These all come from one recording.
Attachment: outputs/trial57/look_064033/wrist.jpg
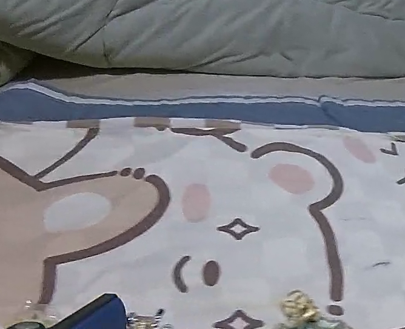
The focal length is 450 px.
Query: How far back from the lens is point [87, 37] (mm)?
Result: 632
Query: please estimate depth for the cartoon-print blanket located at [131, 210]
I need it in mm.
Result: 430
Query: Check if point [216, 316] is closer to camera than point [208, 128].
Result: yep
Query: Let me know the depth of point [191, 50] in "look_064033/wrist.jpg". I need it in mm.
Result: 668
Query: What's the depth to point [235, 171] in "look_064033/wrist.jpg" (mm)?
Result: 477
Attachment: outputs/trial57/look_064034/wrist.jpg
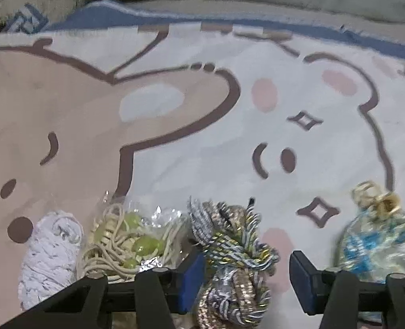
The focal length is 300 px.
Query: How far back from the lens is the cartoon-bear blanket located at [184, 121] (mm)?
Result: 279
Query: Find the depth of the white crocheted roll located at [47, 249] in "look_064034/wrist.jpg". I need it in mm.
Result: 172
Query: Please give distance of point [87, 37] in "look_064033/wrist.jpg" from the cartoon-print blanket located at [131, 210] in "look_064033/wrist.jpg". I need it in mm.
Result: 322
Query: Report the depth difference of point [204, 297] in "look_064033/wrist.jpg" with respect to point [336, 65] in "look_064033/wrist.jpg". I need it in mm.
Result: -345
